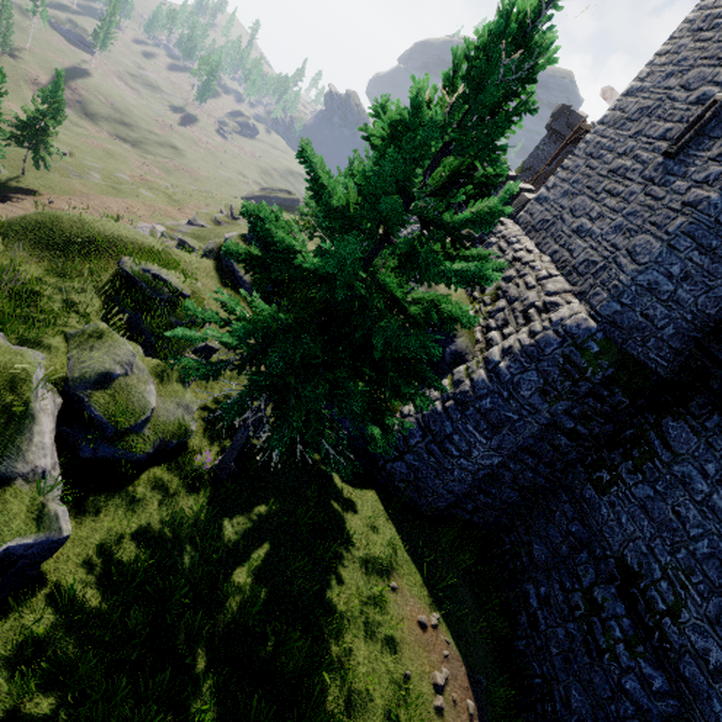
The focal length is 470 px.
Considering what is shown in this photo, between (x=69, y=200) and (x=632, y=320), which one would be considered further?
(x=69, y=200)

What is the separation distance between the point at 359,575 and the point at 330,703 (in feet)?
9.85

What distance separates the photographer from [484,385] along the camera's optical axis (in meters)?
14.7

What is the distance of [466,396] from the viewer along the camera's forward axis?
14.9m

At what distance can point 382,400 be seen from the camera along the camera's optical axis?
10.9 m

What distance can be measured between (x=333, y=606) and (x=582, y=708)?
7051 millimetres

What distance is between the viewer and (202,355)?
1584cm

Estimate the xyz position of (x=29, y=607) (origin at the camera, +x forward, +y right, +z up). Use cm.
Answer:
(808, -578, -427)

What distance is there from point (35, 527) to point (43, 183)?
45.9m

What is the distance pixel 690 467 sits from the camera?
13.7 m

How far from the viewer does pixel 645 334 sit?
1436 centimetres

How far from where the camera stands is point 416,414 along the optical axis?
15.6 m

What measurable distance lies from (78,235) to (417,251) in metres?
13.6

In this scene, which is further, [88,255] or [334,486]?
[88,255]

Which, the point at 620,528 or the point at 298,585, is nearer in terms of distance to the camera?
the point at 298,585

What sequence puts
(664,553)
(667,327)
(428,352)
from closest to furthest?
1. (428,352)
2. (664,553)
3. (667,327)

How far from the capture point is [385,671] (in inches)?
416

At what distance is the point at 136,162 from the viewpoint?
67380 millimetres

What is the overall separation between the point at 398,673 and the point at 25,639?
7.35m

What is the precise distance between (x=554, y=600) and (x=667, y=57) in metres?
19.5

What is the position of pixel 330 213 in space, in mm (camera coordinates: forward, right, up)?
(8241, -568, 2680)

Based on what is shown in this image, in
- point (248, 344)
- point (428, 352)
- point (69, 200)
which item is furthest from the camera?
point (69, 200)

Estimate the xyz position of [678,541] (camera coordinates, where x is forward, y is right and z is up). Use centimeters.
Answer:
(1316, 830, -468)
